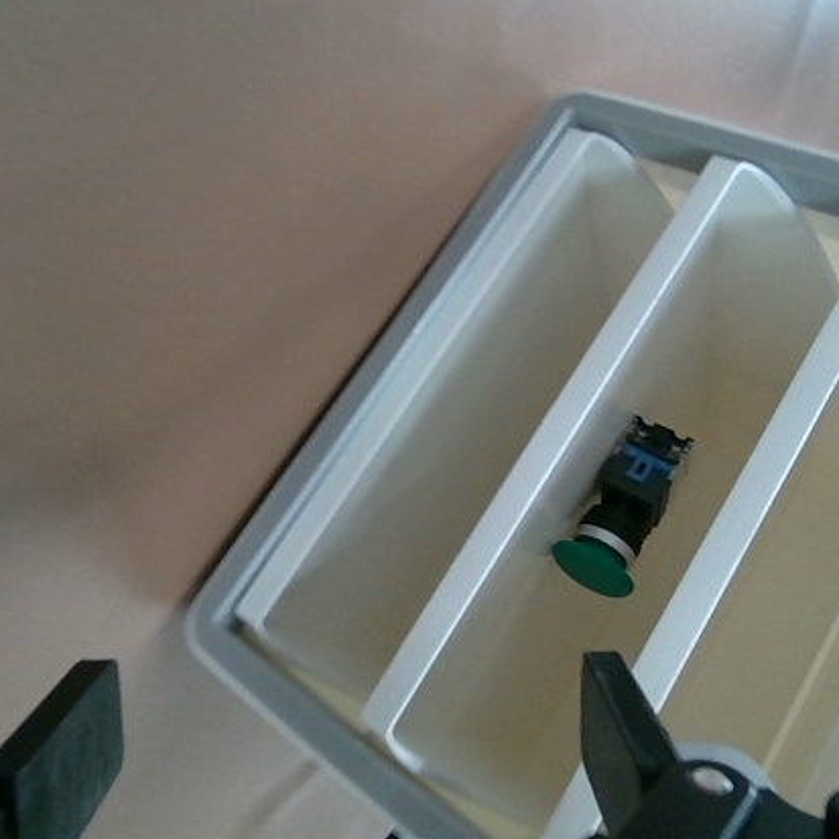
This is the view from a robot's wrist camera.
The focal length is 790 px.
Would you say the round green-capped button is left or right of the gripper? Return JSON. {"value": "right"}
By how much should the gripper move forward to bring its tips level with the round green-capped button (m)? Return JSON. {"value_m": 0.193}
